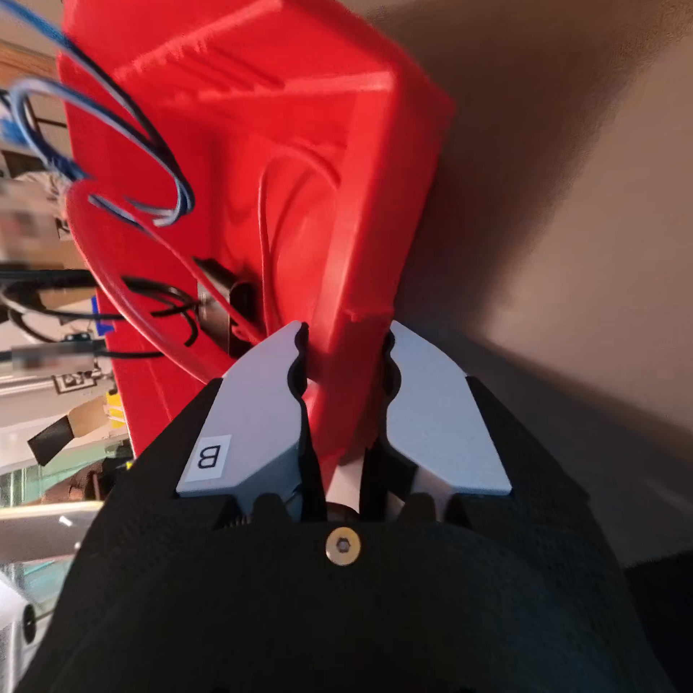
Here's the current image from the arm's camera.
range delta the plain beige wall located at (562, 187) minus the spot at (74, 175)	-3.8 in
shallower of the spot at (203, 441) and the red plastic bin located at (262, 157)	the spot at (203, 441)
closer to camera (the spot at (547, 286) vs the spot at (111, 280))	the spot at (547, 286)
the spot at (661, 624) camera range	3.0 in
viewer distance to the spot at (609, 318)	3.3 in
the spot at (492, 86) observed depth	3.9 in
